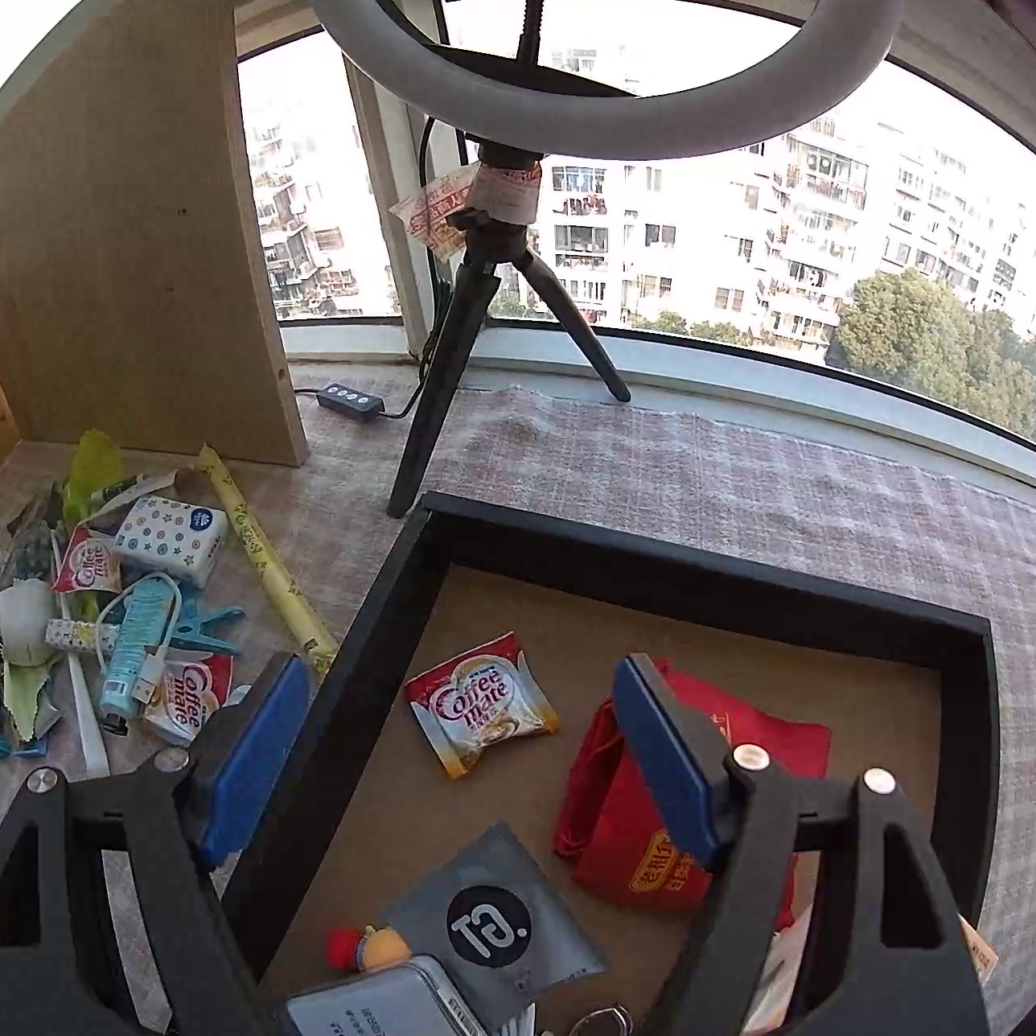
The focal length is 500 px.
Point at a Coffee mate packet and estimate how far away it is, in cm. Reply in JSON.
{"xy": [483, 703], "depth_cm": 22.7}
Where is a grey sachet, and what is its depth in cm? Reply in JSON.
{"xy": [491, 924], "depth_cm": 14.3}
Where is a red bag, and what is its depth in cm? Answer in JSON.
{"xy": [603, 803], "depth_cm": 17.4}
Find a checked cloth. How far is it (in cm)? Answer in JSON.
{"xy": [780, 490], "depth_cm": 29.0}
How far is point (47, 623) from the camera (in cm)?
26.6
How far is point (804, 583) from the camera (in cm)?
19.8
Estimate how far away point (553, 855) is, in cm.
18.4
